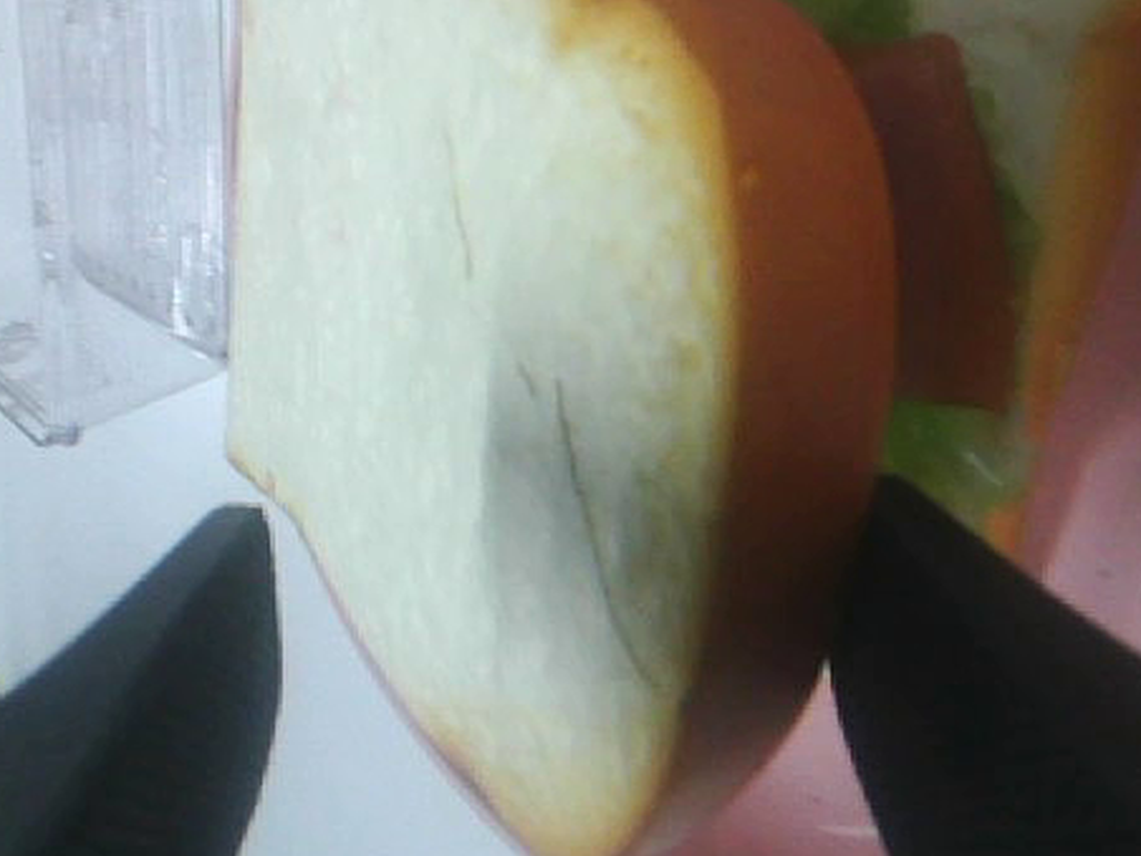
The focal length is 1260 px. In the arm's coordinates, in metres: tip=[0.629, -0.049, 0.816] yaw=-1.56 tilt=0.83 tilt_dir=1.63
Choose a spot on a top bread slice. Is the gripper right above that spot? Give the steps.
Top bread slice: at (561, 369)
Where the gripper would land: (532, 582)
Error right in the picture ≈ 0.000 m
Error up in the picture ≈ 0.022 m
Picture right, in the arm's axes = (cos(yaw), sin(yaw)) = (cos(-1.56), sin(-1.56)) = (0.011, -1.000)
Picture up, in the arm's axes = (-sin(yaw), cos(yaw)) = (1.000, 0.011)
Move = error right × picture right + error up × picture up = 0.000 × (0.011, -1.000) + 0.022 × (1.000, 0.011) = (0.022, 0.000) m
Goal = tip + move = (0.629, -0.049) + (0.022, 0.000) = (0.651, -0.049) m
Length of the move = √(0.022² + 0.000²) = 0.022 m
Lined up (within 0.02 m)? 0.022 ≥ 0.02, so no
